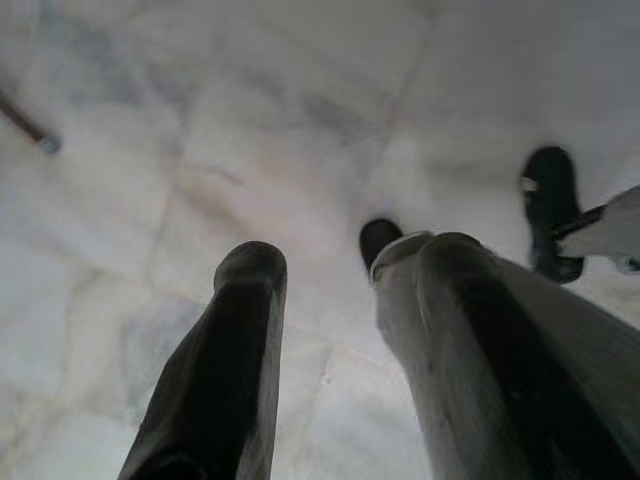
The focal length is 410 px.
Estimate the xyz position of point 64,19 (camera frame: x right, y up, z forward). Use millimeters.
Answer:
(-363, 308, 569)

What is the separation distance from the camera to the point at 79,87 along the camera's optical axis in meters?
0.58

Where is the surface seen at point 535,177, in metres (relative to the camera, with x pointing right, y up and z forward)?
(0.286, 0.083, 0.548)

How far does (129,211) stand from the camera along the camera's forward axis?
602 mm

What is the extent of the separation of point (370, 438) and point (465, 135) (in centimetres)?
46.7

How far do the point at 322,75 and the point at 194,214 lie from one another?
26.8cm

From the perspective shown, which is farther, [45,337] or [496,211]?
[45,337]

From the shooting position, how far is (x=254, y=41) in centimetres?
55.7

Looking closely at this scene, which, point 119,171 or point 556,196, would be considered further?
point 119,171

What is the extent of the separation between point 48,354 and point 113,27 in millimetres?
507

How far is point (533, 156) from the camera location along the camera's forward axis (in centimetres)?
55.4

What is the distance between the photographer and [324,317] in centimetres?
60.1

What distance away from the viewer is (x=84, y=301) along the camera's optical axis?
62.7 cm

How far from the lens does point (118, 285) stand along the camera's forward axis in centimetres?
61.9

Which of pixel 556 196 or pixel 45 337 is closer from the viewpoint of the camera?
pixel 556 196

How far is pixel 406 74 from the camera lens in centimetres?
55.0

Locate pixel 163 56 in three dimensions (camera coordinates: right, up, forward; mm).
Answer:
(-224, 255, 567)

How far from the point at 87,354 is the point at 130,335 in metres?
0.08

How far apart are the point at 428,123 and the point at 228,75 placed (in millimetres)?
284

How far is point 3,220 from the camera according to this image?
0.62m

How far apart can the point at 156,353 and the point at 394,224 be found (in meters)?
0.41
